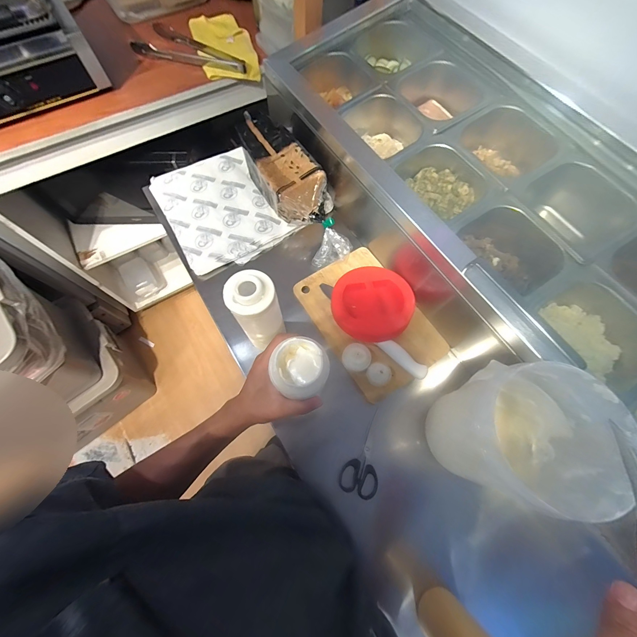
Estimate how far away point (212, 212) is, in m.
0.68
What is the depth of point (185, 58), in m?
0.78
